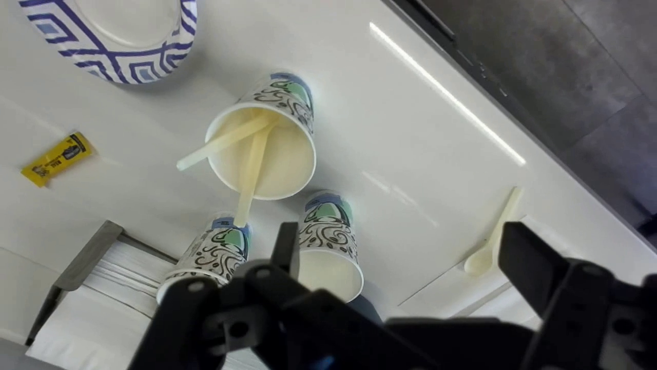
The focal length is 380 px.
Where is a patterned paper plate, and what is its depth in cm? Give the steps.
Position in the image: (144, 67)
Edge pixels: (46, 42), (193, 42)
Apparent size = 193 − 46 = 147 px
True size ≈ 13.0 cm
Distance = focal length × true size / apparent size = 380 × 13.0 / 147 = 33.6 cm
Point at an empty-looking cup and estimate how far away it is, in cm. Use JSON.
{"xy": [331, 275], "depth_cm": 37.9}
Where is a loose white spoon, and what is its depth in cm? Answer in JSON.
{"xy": [490, 246], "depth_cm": 47.5}
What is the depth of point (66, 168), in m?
0.456
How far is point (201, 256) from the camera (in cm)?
40.5
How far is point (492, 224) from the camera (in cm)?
46.5
